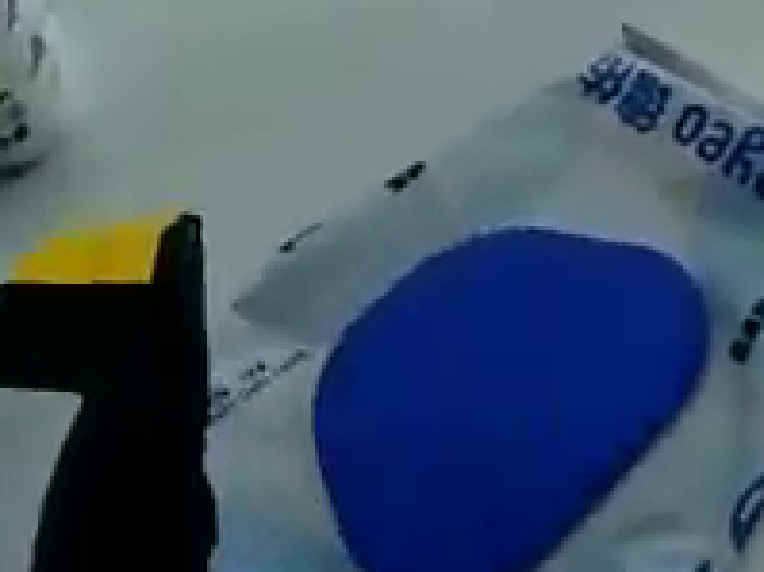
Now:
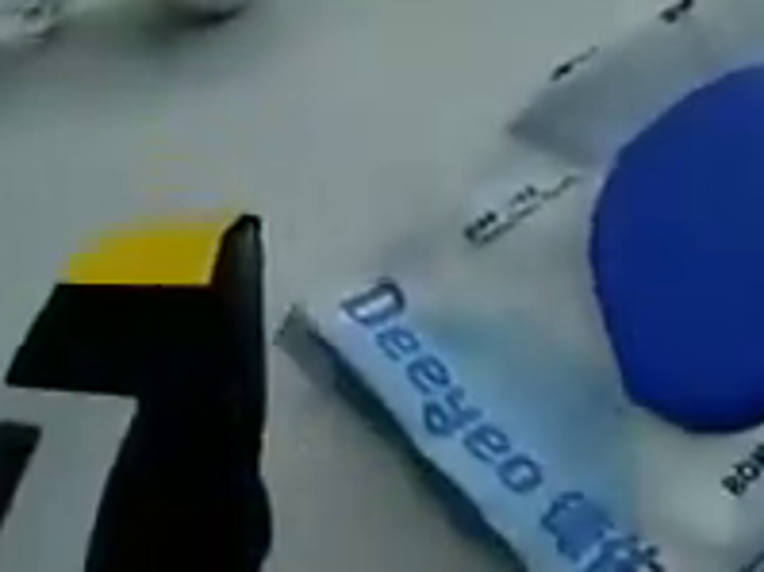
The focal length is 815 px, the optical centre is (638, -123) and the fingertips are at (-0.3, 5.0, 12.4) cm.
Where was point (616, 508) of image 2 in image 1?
out of view
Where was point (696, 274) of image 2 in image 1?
[415, 456]
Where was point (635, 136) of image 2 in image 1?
[362, 312]
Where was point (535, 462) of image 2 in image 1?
out of view
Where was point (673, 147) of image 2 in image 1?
[400, 324]
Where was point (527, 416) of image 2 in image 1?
out of view
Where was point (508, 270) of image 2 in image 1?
[239, 444]
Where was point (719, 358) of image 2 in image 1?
[445, 540]
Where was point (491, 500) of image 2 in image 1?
out of view
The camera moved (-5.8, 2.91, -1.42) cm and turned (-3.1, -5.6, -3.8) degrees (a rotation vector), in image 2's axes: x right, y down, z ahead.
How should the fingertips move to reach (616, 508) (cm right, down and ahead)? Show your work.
Same point in image 1: out of view, so can't triangulate
Depth by eye ≈ 13.1 cm
Right of the camera ≈ -0.5 cm
Down from the camera ≈ 13.0 cm
Offset = (right, down, depth) - fingertips = (-0.5, 13.0, 13.1) - (-0.3, 5.0, 12.4) = (-0.2, 8.0, 0.7) cm
Between the fingers? no
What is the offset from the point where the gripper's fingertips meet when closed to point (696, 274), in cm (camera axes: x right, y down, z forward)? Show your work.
Same point in image 1: (415, 456)
Lens distortion: too large to triangulate
Depth by eye ≈ 17.2 cm
Right of the camera ≈ 1.3 cm
Down from the camera ≈ 9.2 cm
Offset = (right, down, depth) - fingertips = (1.3, 9.2, 17.2) - (-0.3, 5.0, 12.4) = (1.6, 4.2, 4.8) cm
Between the fingers? no
